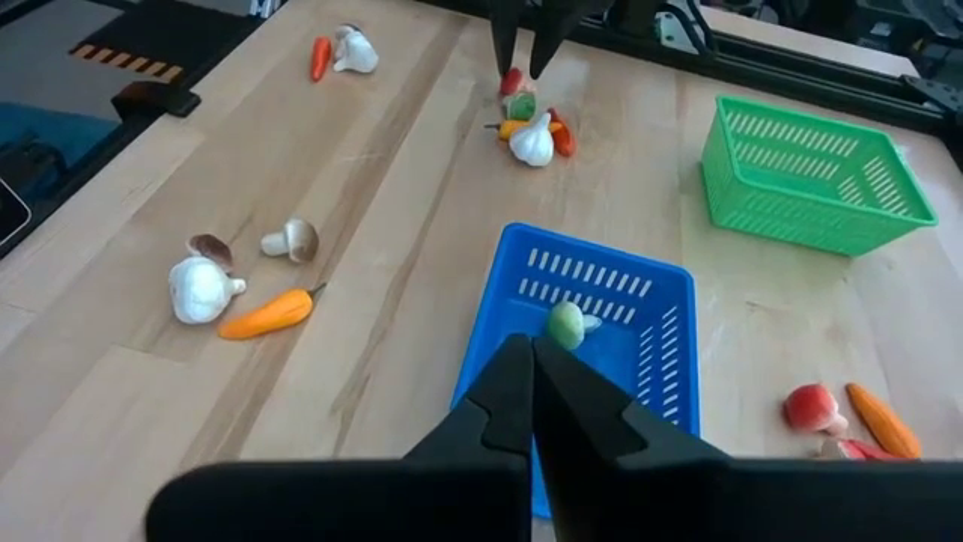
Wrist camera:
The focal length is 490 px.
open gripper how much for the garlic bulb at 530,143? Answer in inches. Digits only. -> 1.3
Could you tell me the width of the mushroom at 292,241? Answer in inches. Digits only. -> 0.9
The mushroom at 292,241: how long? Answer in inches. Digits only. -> 1.3
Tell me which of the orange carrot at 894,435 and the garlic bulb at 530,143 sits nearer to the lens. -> orange carrot
